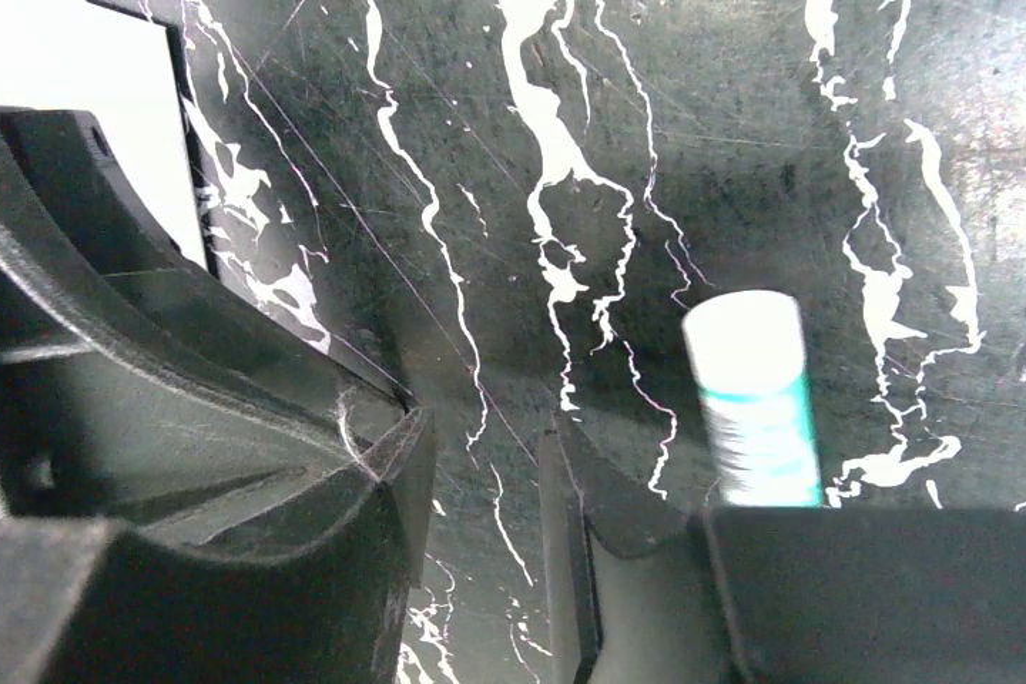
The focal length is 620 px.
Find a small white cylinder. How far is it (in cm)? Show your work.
Location: (744, 338)
Endpoints: (704, 409), (807, 394)
Size in the image = sqrt((807 - 704)**2 + (409 - 394)**2) = 104 px
Real size ~ 2.2 cm
Depth = focal length * real size / size in the image = 620 * 2.2 / 104 = 13.1 cm
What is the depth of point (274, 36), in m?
0.143
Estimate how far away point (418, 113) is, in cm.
13.8
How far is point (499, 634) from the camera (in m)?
0.241
